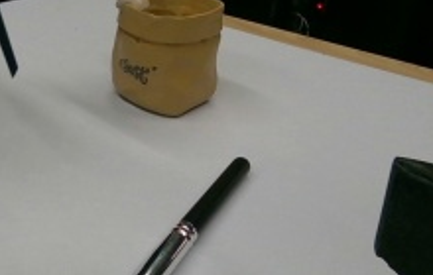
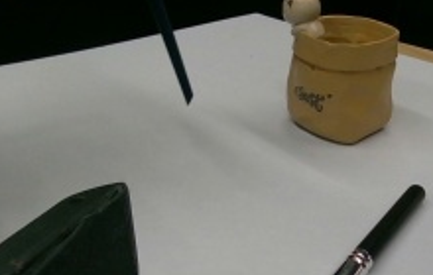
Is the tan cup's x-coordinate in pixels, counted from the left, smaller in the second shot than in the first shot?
no
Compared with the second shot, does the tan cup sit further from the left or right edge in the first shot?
right
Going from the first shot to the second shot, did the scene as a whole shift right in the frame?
yes
